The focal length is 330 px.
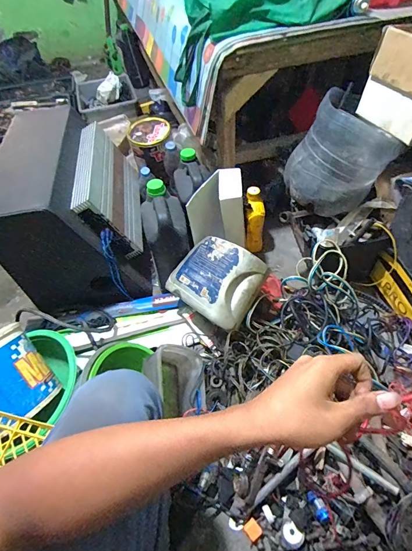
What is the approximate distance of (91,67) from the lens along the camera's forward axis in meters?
2.250

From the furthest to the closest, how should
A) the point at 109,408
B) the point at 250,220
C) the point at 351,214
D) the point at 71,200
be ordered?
1. the point at 250,220
2. the point at 351,214
3. the point at 71,200
4. the point at 109,408

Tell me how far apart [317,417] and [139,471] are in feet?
0.561

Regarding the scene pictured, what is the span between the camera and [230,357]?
816 millimetres

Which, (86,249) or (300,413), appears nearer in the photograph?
(300,413)

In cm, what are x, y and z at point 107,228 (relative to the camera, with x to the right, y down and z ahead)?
(-26.1, -12.6, 87.1)

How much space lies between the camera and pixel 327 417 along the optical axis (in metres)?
0.299

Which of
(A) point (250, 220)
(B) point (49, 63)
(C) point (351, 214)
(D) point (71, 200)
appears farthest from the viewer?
(B) point (49, 63)

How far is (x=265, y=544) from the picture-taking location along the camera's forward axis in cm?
65.4

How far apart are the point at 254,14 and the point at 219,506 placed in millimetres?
1104

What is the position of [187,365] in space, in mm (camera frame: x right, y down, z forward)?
(-47, 229, 849)

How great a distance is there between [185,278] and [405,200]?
1.878ft

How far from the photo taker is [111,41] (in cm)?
202.6

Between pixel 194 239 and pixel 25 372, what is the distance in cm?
50.8

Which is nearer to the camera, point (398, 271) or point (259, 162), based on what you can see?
point (398, 271)

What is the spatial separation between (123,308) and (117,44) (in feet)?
5.972

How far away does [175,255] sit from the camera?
904 mm

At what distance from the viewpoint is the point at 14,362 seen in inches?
27.54

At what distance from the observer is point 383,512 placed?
0.579 meters

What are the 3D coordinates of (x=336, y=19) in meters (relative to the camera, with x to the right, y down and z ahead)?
(0.316, -0.618, 0.771)

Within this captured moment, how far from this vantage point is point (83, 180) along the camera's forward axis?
2.965 feet

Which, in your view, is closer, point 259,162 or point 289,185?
point 289,185

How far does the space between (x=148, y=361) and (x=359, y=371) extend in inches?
19.31
